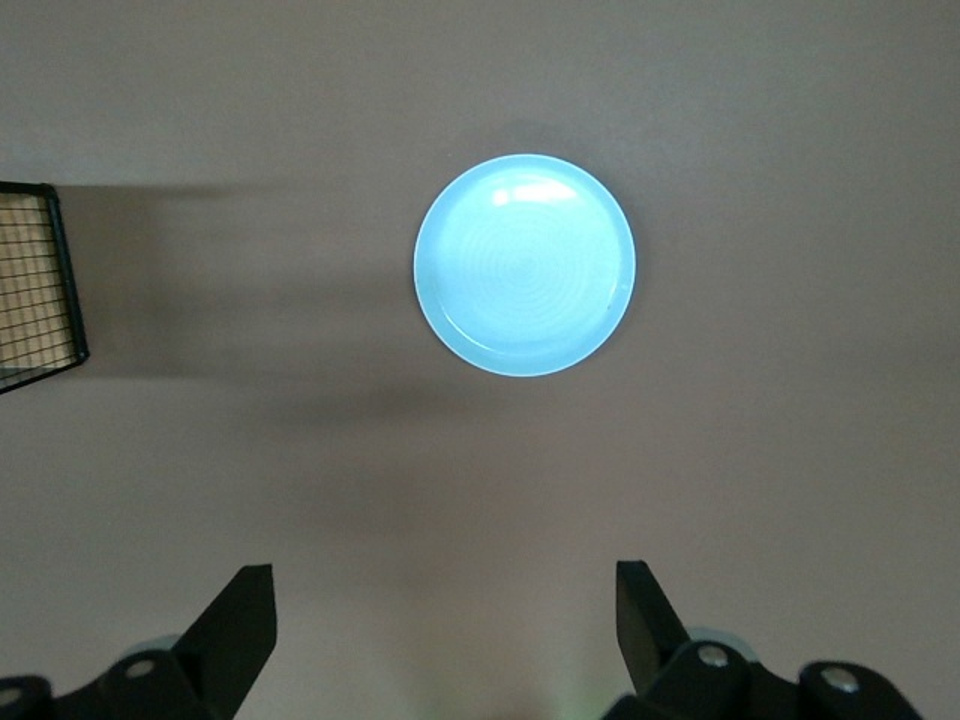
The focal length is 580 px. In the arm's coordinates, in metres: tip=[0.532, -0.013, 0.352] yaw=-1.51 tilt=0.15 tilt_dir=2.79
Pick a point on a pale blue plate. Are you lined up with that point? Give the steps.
Pale blue plate: at (525, 258)
Going straight down, the gripper lands at: (491, 327)
Offset right in the image: about 0.030 m
Offset up in the image: about 0.060 m
Image right, in the arm's axes = (cos(yaw), sin(yaw)) = (cos(-1.51), sin(-1.51)) = (0.061, -0.998)
Image up, in the arm's axes = (-sin(yaw), cos(yaw)) = (0.998, 0.061)
Move = offset right * image right + offset up * image up = 0.030 * (0.061, -0.998) + 0.060 * (0.998, 0.061) = (0.062, -0.026) m
Target = tip + move = (0.532, -0.013) + (0.062, -0.026) = (0.594, -0.039) m
Distance to move = sqrt(0.062^2 + (-0.026)^2) = 0.067 m
Lined up (within 0.02 m)? 0.067 >= 0.02, so no
